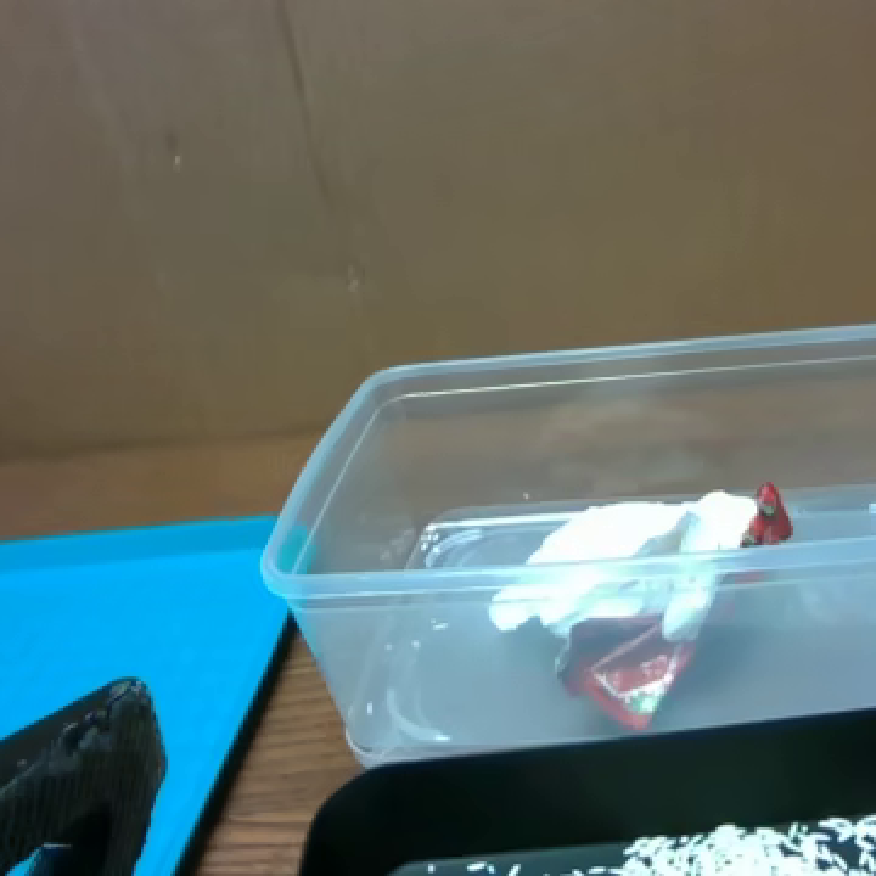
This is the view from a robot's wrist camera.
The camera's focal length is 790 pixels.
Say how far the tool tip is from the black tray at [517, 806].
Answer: 204 millimetres, roughly.
